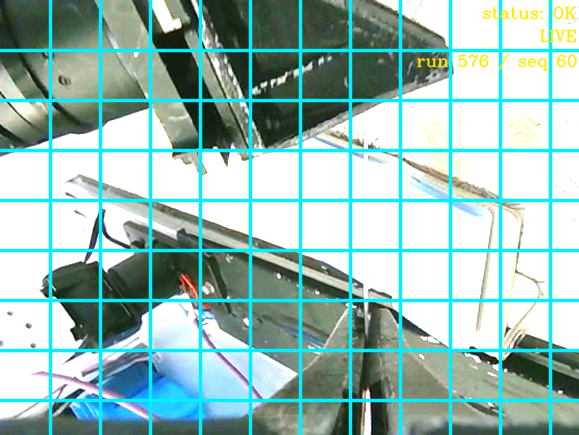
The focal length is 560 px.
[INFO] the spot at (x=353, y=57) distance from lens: 20.0 cm
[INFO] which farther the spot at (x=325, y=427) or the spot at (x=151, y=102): the spot at (x=151, y=102)
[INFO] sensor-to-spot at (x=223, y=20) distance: 18.9 cm
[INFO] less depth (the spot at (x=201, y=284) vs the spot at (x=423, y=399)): the spot at (x=423, y=399)
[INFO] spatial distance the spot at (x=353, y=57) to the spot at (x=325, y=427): 15.6 cm
